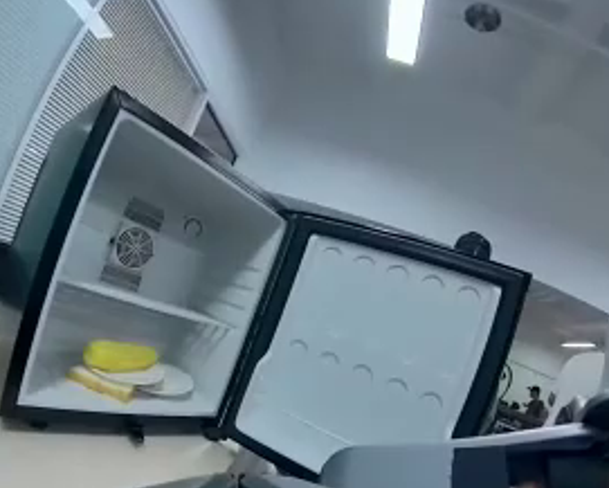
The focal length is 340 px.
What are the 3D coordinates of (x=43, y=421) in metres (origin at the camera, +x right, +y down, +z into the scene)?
(-0.356, 0.240, 0.338)

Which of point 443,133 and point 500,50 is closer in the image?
point 500,50

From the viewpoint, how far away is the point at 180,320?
2.329 feet

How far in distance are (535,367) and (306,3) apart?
3.599 m

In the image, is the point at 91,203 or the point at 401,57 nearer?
the point at 91,203

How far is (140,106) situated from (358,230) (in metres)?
0.397

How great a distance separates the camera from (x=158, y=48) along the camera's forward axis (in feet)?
5.805

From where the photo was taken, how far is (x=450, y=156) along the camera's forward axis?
3029 mm

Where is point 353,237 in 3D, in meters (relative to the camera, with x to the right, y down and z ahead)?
(0.086, -0.012, 0.606)

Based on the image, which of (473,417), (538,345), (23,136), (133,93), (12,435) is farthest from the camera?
(538,345)

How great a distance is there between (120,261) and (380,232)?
48.9cm

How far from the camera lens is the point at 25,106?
107.5 cm

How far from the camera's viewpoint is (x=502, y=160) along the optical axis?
115.96 inches

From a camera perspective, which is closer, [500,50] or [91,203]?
[91,203]

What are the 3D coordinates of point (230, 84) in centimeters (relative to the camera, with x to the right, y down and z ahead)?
(-55.9, -132.1, 266.8)

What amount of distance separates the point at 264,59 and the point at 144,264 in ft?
9.498

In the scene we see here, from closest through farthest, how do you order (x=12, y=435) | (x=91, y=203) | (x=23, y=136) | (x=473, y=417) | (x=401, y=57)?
1. (x=12, y=435)
2. (x=473, y=417)
3. (x=91, y=203)
4. (x=23, y=136)
5. (x=401, y=57)

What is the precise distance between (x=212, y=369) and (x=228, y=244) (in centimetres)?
27.0

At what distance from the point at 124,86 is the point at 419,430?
1965 millimetres

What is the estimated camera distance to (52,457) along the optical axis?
29.2 centimetres

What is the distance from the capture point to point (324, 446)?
47.6 cm

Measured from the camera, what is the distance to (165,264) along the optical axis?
0.679 metres

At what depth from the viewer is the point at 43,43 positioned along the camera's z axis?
1.067m
